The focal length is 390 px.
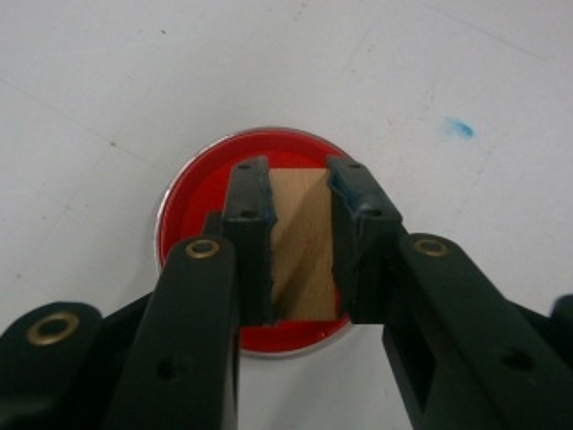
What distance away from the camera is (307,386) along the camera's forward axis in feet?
0.442

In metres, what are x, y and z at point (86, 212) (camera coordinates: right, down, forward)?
(-0.076, -0.001, 0.146)

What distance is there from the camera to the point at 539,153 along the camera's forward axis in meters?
0.156

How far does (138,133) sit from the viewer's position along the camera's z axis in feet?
0.502

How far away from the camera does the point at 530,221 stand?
0.150 metres

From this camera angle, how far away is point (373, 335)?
139mm

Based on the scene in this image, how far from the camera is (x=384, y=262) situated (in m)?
0.084

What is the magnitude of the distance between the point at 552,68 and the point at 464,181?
0.065 metres

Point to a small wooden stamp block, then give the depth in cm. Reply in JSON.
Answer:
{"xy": [305, 242], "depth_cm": 10.0}

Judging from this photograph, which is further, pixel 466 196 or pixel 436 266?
pixel 466 196

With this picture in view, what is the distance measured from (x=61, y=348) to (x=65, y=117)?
128 millimetres

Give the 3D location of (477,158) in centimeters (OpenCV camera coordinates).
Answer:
(7.5, -2.2, 15.4)

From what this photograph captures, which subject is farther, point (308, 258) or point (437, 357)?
point (308, 258)

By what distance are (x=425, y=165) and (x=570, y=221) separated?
58mm

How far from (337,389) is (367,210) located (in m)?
0.080

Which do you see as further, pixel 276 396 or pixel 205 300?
pixel 276 396

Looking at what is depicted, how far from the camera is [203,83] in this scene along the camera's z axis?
0.158 metres

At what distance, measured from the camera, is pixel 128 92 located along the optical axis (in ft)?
0.514
